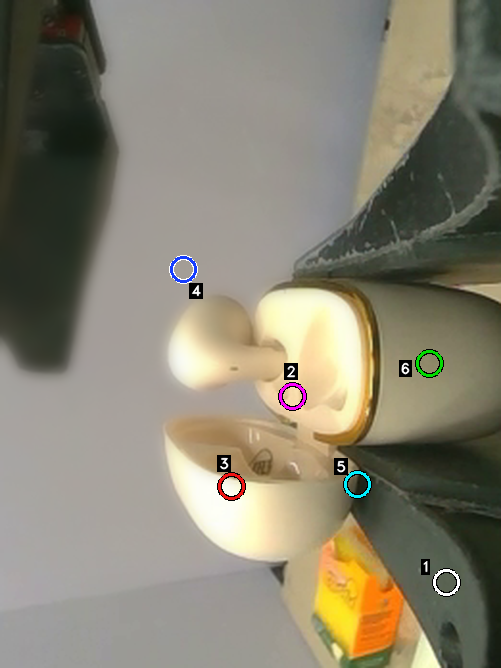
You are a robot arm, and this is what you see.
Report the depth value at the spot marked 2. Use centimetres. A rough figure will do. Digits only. 13
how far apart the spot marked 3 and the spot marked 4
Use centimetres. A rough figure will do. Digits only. 65
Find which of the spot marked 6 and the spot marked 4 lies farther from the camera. spot marked 4
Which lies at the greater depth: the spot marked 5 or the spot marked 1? spot marked 5
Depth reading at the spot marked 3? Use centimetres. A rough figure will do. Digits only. 11
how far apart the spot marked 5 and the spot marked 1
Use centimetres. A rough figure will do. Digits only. 3
